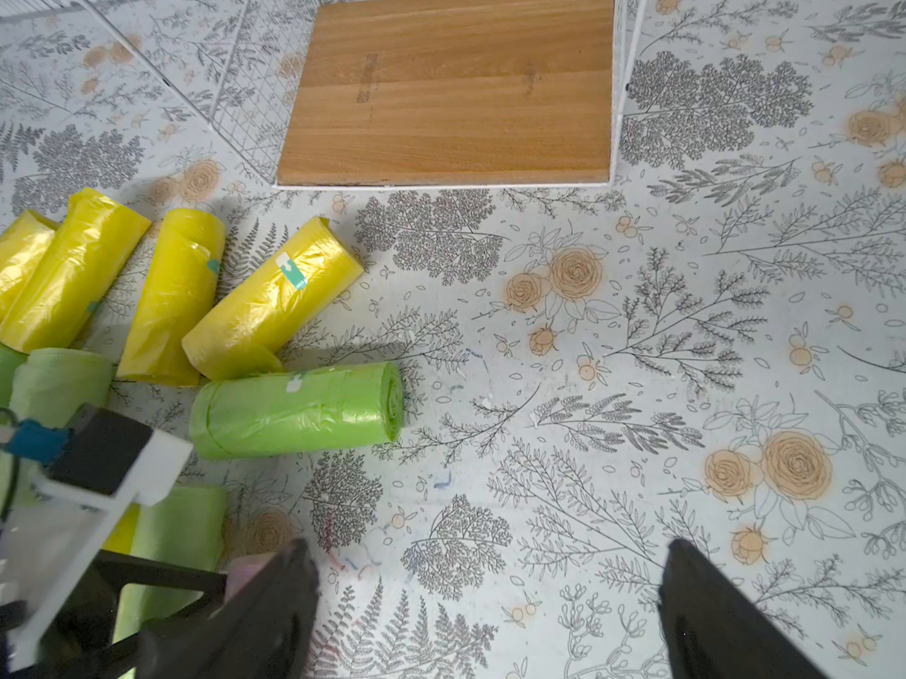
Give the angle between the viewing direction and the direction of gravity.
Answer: About 20 deg
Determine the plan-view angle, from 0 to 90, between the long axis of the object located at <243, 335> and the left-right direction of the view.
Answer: About 42 deg
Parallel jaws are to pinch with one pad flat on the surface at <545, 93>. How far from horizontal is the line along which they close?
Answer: About 89 deg
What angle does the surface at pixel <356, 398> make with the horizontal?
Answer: About 3 deg
